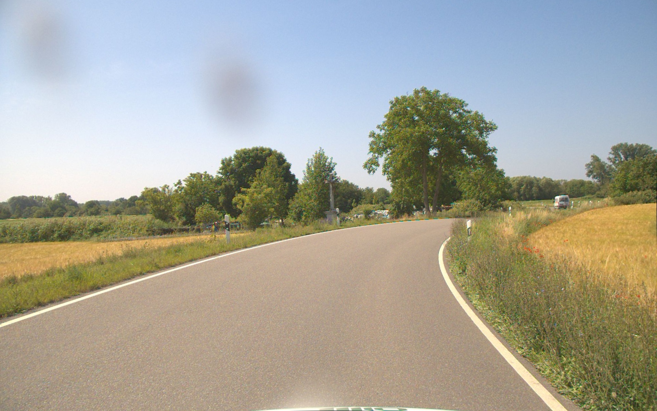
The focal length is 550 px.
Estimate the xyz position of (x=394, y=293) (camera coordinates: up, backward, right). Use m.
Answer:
(-1.48, -9.42, 1.04)

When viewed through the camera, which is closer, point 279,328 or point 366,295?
point 279,328

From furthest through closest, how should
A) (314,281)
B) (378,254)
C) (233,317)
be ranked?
(378,254) > (314,281) > (233,317)

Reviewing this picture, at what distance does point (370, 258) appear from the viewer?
49.1 ft

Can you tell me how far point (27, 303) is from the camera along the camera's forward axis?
7.54 meters

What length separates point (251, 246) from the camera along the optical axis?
17.9 m

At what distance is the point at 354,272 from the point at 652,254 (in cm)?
1201

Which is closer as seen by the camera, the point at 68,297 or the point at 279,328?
the point at 279,328

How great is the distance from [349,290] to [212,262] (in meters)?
4.88

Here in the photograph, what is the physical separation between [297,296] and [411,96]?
159ft

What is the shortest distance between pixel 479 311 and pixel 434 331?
5.25 ft

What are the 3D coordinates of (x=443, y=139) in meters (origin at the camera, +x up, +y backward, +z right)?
(5.39, -49.63, 9.89)

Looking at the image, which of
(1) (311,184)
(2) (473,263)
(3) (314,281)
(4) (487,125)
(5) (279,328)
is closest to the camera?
(5) (279,328)

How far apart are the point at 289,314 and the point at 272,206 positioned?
30.7 meters

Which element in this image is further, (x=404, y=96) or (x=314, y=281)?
(x=404, y=96)

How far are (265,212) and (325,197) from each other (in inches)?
219

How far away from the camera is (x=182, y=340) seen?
6.04 metres

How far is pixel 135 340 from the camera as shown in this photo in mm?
5985

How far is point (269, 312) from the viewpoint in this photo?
7584mm

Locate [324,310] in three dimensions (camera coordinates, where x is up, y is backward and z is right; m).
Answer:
(-1.44, -7.75, -0.14)

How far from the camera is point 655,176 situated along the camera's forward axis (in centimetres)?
7506

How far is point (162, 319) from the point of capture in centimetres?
702

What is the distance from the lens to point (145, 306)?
7.99m
